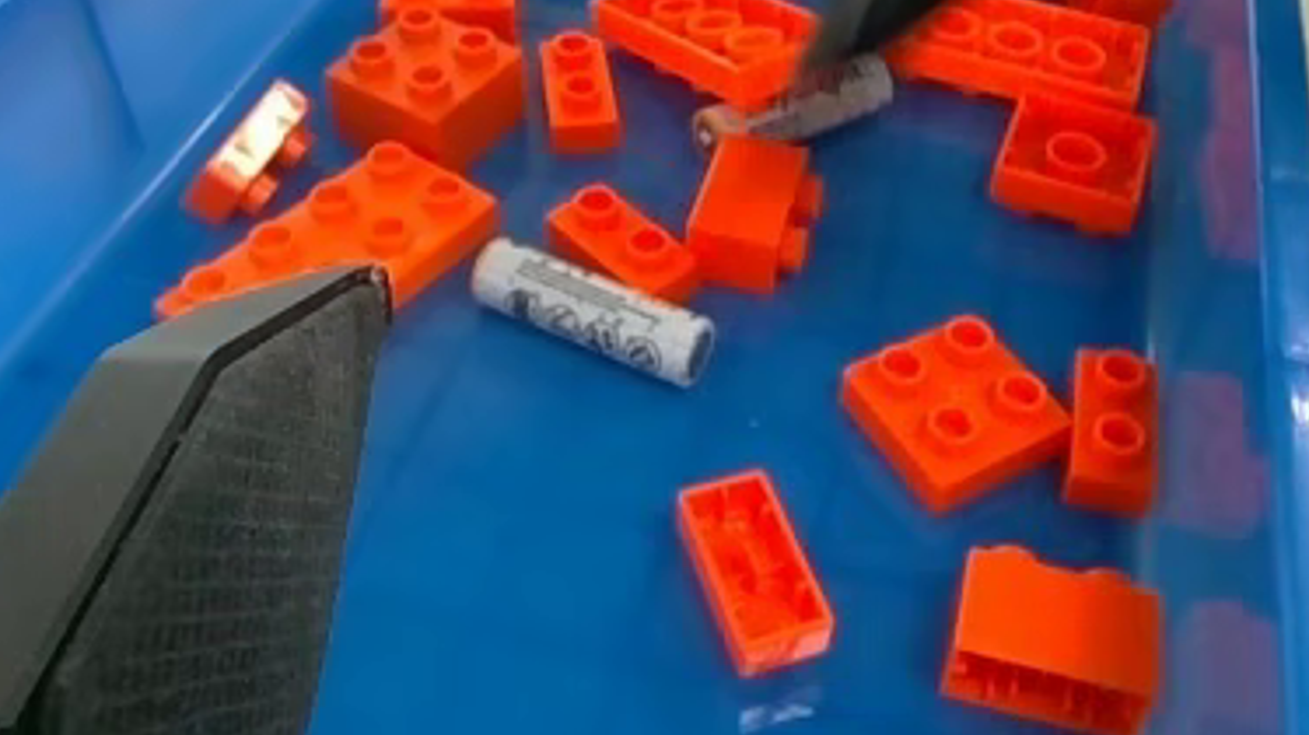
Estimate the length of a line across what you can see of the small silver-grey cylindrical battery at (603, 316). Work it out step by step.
True span ≈ 4.7 cm
Edges: (479, 265), (705, 358)
Span in pixels = √((705 − 479)² + (358 − 265)²) = 244 px
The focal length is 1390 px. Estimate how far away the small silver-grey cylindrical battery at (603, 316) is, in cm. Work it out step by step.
Distance = focal length × true span ÷ span in pixels = 1390 × 4.7 ÷ 244 = 26.8 cm
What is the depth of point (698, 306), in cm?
26.7
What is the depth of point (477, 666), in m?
0.21
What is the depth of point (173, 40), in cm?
28.0
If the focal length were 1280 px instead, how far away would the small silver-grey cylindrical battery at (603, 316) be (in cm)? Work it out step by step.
Distance = focal length × true span ÷ span in pixels = 1280 × 4.7 ÷ 244 = 24.7 cm
